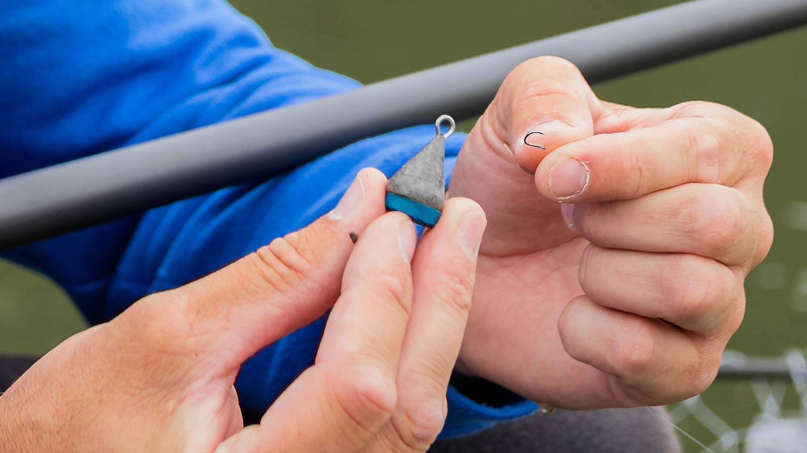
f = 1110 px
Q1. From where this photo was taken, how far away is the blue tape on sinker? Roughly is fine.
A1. 30cm.

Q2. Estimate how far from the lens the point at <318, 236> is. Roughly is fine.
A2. 29cm.

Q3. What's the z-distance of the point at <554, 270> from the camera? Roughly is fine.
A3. 37cm.

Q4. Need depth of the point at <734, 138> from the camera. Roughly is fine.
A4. 31cm.

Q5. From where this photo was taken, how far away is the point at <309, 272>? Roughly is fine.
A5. 29cm.

